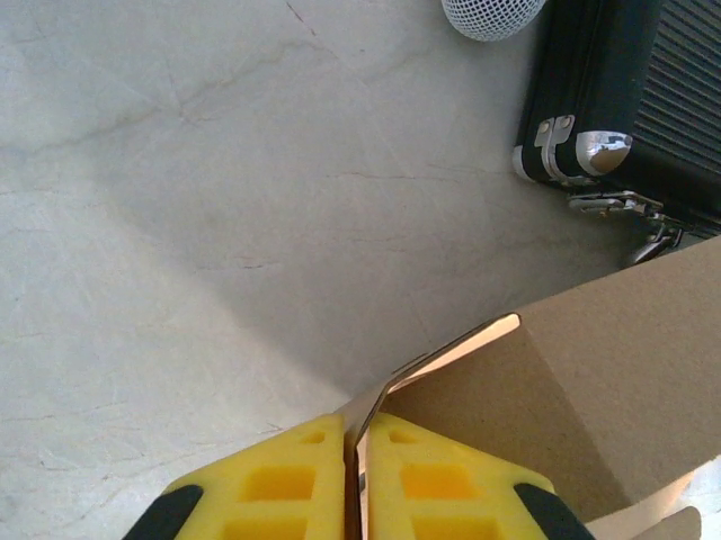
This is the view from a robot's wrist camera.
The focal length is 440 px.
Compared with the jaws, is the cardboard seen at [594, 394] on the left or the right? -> Right
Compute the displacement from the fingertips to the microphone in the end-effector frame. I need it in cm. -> 6 cm right, 9 cm up, 16 cm forward
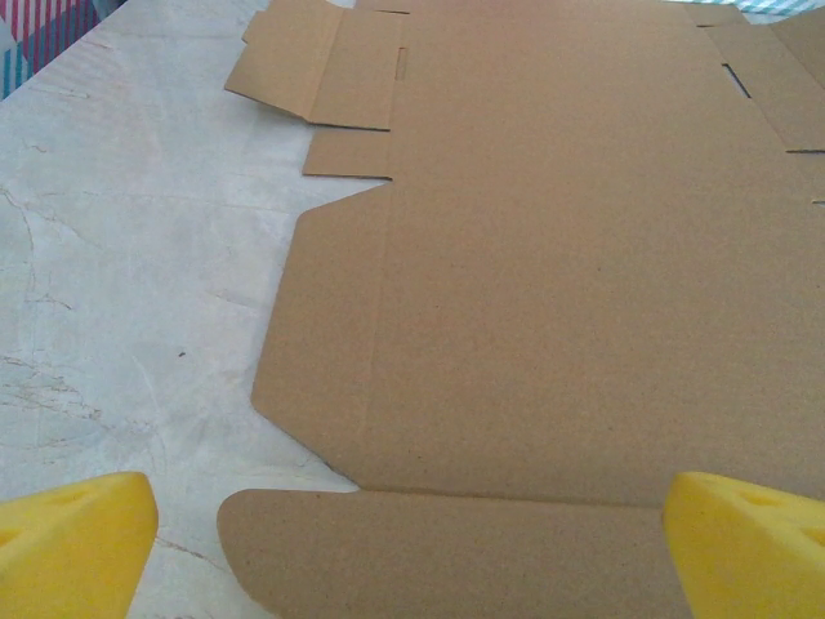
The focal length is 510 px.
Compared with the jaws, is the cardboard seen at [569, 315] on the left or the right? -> Right
